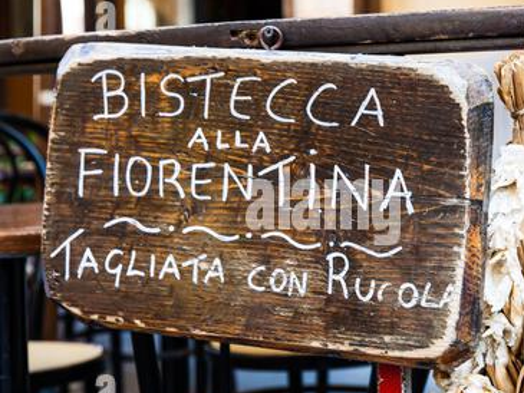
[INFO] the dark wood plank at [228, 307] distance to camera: 124 cm
